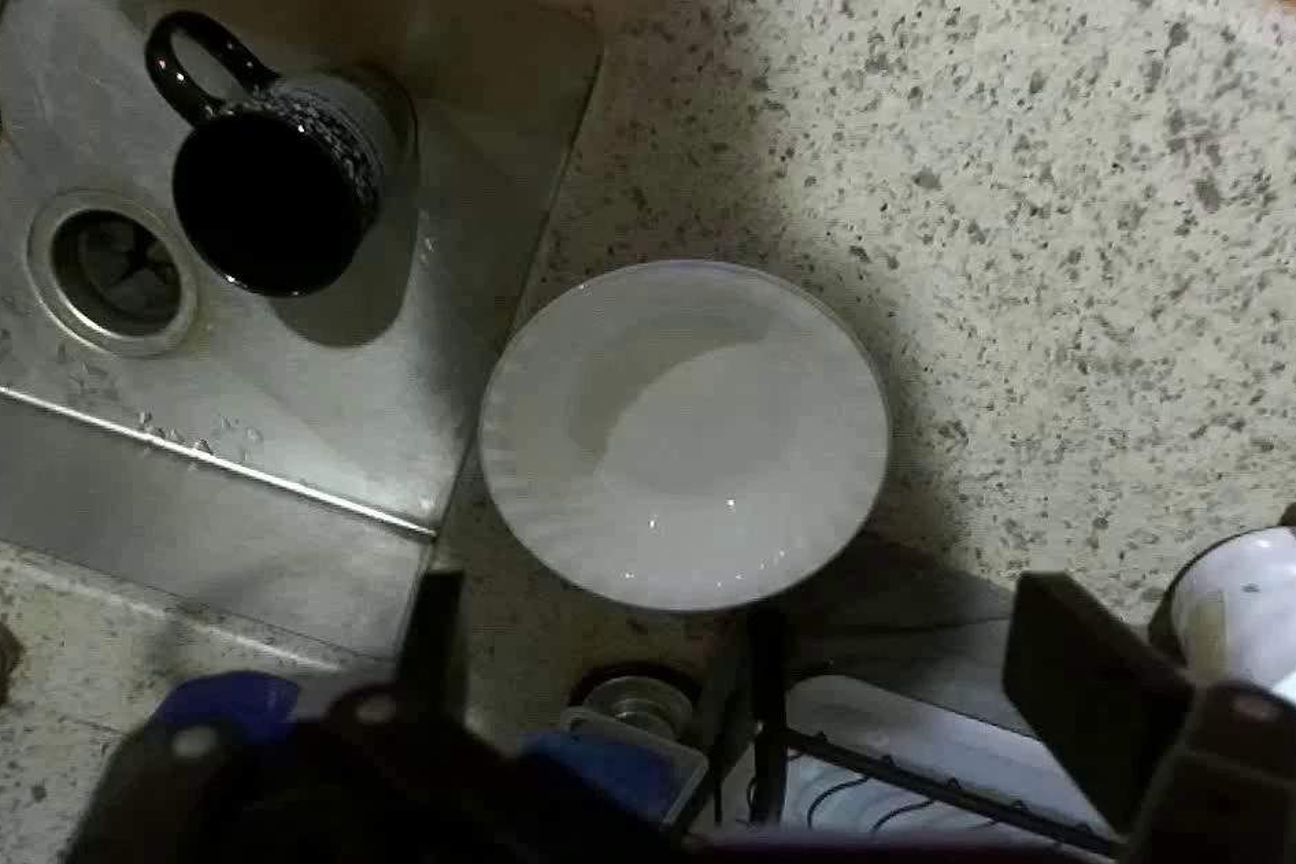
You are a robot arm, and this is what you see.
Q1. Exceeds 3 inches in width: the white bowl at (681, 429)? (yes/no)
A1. yes

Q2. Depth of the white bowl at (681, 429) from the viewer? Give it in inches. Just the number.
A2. 19.0

